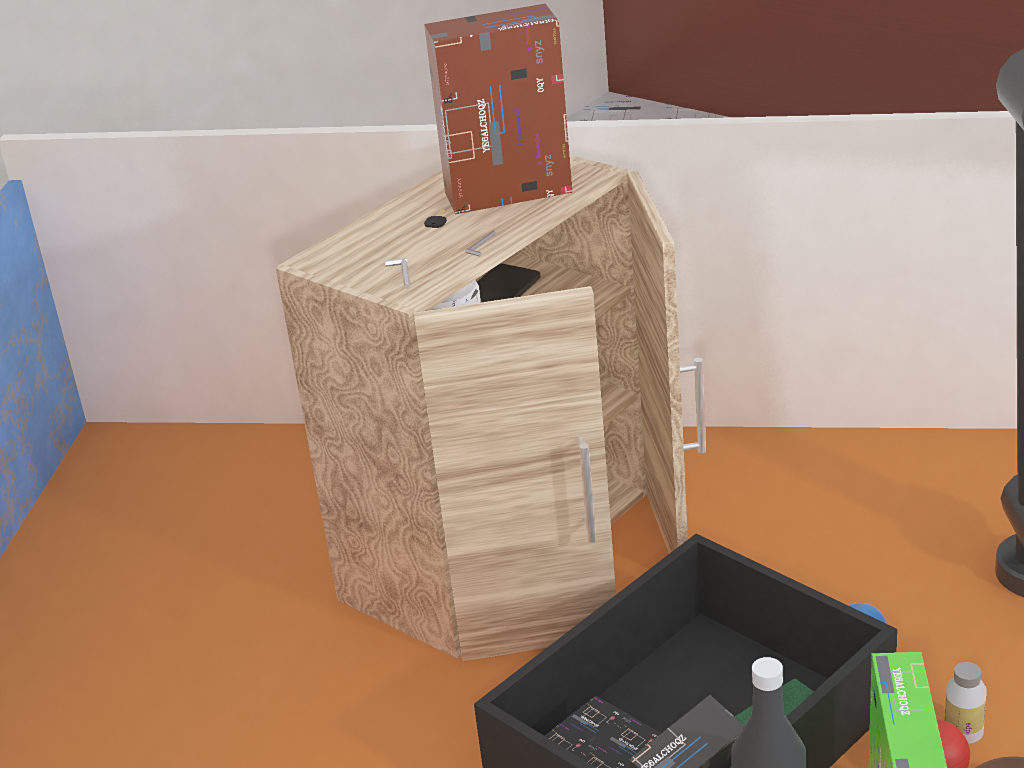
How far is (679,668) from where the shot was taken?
2149 millimetres

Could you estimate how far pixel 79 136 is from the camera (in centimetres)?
250.0

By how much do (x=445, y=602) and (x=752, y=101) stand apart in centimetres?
349.3

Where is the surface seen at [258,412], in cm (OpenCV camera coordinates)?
(-40.0, 4.5, 271.3)

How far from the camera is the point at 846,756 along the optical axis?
200.1 centimetres

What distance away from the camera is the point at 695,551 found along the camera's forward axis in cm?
217.6

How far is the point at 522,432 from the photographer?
2.028 m

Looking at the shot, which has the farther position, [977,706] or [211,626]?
[211,626]

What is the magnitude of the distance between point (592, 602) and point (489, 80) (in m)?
0.663

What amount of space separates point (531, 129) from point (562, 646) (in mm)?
626

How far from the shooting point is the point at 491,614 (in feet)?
7.100

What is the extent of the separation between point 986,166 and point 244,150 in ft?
3.389

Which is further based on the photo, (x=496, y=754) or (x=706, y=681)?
(x=706, y=681)

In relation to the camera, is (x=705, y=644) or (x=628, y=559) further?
(x=628, y=559)

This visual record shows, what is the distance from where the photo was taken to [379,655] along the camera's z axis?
7.305 feet

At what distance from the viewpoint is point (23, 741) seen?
2150 mm

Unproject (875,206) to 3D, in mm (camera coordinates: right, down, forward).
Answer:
(500, -244, 2366)

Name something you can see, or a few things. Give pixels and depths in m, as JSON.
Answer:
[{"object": "hex key", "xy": [403, 267], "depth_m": 2.018}, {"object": "bottle", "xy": [966, 701], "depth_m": 1.967}]
